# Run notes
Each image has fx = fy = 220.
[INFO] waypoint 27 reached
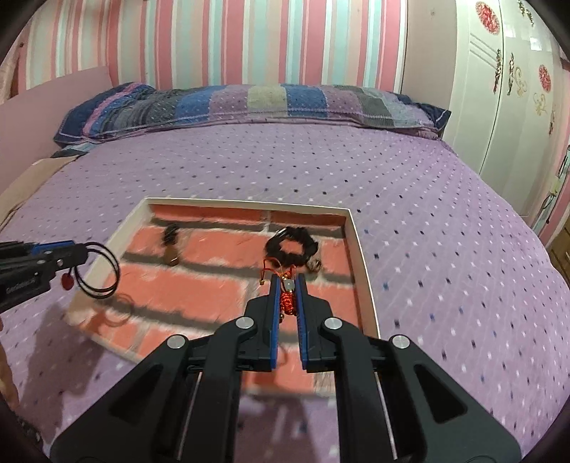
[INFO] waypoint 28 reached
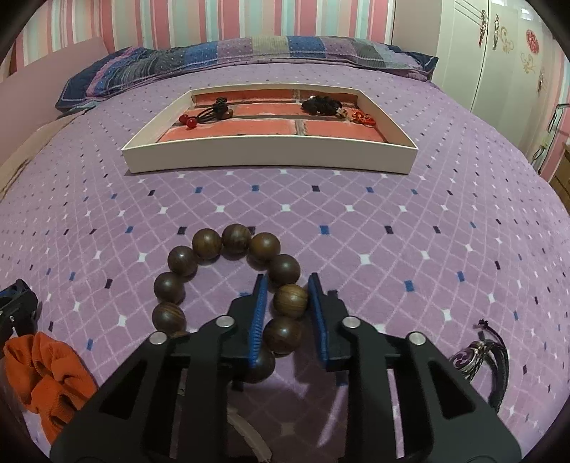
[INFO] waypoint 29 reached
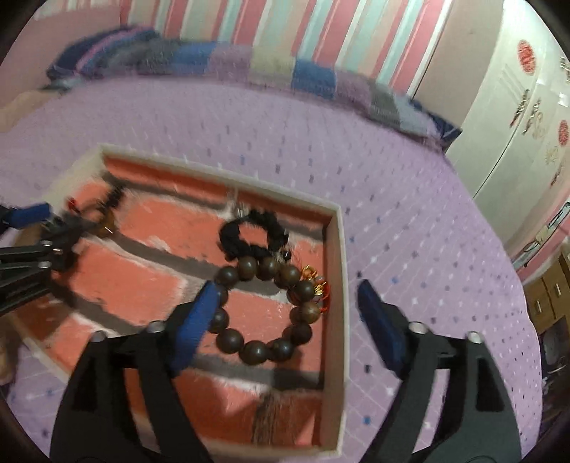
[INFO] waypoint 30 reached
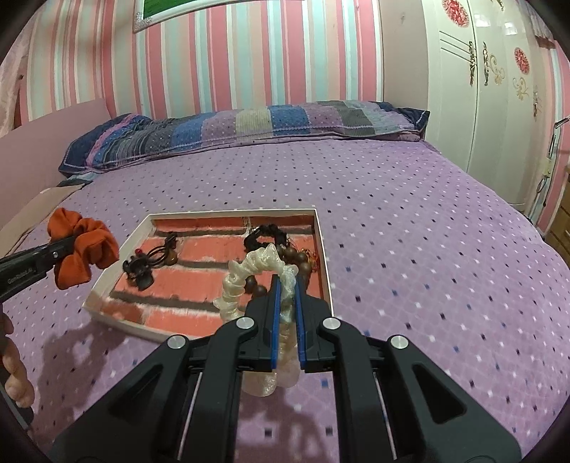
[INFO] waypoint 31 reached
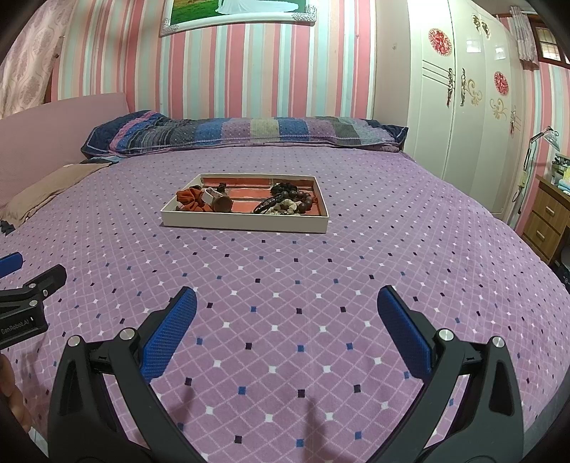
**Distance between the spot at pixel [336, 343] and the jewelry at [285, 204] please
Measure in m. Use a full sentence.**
The segment joining the spot at pixel [336, 343] and the jewelry at [285, 204] has a length of 0.30 m.

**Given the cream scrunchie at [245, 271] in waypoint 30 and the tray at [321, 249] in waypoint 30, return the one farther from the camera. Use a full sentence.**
Between the tray at [321, 249] in waypoint 30 and the cream scrunchie at [245, 271] in waypoint 30, the one that lies farther from the camera is the tray.

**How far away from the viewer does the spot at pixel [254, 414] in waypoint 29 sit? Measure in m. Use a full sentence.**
The photo places the spot at pixel [254, 414] in waypoint 29 at a depth of 0.11 m.

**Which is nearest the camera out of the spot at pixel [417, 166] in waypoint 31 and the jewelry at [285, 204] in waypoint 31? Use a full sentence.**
From the camera's viewpoint, the closer of the spot at pixel [417, 166] in waypoint 31 and the jewelry at [285, 204] in waypoint 31 is the jewelry at [285, 204] in waypoint 31.

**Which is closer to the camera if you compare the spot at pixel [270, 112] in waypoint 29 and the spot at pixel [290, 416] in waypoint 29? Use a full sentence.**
The nearer to the camera, of the spot at pixel [270, 112] in waypoint 29 and the spot at pixel [290, 416] in waypoint 29, is the spot at pixel [290, 416] in waypoint 29.

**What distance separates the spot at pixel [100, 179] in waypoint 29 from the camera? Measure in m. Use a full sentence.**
The spot at pixel [100, 179] in waypoint 29 is at a depth of 0.21 m.

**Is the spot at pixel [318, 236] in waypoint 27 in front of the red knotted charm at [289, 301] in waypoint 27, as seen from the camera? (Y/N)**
N

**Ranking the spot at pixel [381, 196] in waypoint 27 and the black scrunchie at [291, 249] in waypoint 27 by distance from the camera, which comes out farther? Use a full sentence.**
Of the pair the spot at pixel [381, 196] in waypoint 27 and the black scrunchie at [291, 249] in waypoint 27, the one farther out is the spot at pixel [381, 196] in waypoint 27.

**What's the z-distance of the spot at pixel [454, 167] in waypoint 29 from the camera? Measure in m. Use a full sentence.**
Along the camera's viewing axis, the spot at pixel [454, 167] in waypoint 29 is 0.86 m out.

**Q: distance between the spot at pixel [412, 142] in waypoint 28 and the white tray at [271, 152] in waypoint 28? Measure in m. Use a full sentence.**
As the crow flies, the spot at pixel [412, 142] in waypoint 28 to the white tray at [271, 152] in waypoint 28 is 0.16 m.

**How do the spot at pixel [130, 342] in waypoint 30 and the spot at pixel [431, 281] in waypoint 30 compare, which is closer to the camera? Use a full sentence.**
For the spot at pixel [130, 342] in waypoint 30 versus the spot at pixel [431, 281] in waypoint 30, closer to the camera is the spot at pixel [130, 342] in waypoint 30.

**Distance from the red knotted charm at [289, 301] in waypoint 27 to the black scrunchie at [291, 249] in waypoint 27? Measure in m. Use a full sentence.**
The estimated distance from the red knotted charm at [289, 301] in waypoint 27 to the black scrunchie at [291, 249] in waypoint 27 is 0.18 m.

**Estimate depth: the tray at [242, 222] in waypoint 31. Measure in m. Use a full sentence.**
Along the camera's viewing axis, the tray at [242, 222] in waypoint 31 is 0.40 m out.

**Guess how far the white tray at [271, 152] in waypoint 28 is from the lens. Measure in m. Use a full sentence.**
The camera sees the white tray at [271, 152] in waypoint 28 at a depth of 0.20 m.

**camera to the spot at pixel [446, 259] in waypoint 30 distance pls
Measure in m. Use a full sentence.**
The distance from the camera to the spot at pixel [446, 259] in waypoint 30 is 0.28 m.

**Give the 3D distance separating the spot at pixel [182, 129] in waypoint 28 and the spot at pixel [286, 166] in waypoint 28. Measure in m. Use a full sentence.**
Measured in 3D, the distance from the spot at pixel [182, 129] in waypoint 28 to the spot at pixel [286, 166] in waypoint 28 is 0.20 m.

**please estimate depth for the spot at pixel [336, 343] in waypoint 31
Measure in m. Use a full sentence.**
The scene depth at the spot at pixel [336, 343] in waypoint 31 is 0.21 m.

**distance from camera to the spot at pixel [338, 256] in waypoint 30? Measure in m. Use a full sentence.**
The estimated depth of the spot at pixel [338, 256] in waypoint 30 from the camera is 0.32 m.

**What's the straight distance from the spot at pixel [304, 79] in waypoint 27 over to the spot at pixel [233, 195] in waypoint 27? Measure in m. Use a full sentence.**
The real-world distance between the spot at pixel [304, 79] in waypoint 27 and the spot at pixel [233, 195] in waypoint 27 is approximately 1.29 m.

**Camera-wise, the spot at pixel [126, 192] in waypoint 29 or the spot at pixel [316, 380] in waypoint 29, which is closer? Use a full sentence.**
Between the spot at pixel [316, 380] in waypoint 29 and the spot at pixel [126, 192] in waypoint 29, the nearer to the camera turns out to be the spot at pixel [316, 380] in waypoint 29.

